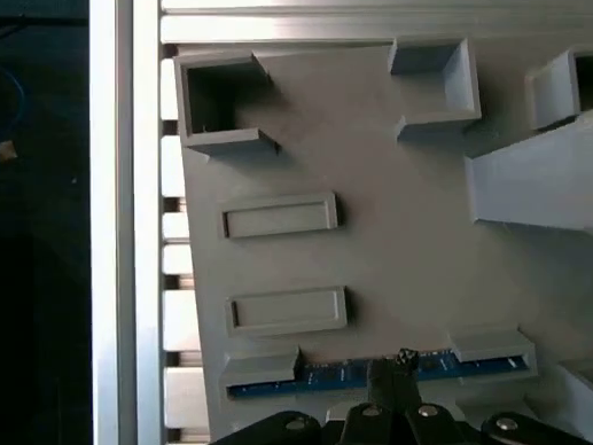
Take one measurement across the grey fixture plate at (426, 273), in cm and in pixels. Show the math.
Actual span ≈ 15.3 cm
Edge pixels: (360, 49), (417, 348)
Span in the image = √((417 - 360)² + (348 - 49)²) = 304 px
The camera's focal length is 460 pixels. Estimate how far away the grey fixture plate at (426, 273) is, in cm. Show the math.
Depth = focal length · actual span / span in the image = 460 · 15.3 / 304 = 23.2 cm
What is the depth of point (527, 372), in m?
0.205
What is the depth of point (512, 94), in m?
0.229
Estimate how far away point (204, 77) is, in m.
0.202
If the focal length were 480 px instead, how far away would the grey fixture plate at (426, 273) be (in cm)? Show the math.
Depth = focal length · actual span / span in the image = 480 · 15.3 / 304 = 24.2 cm
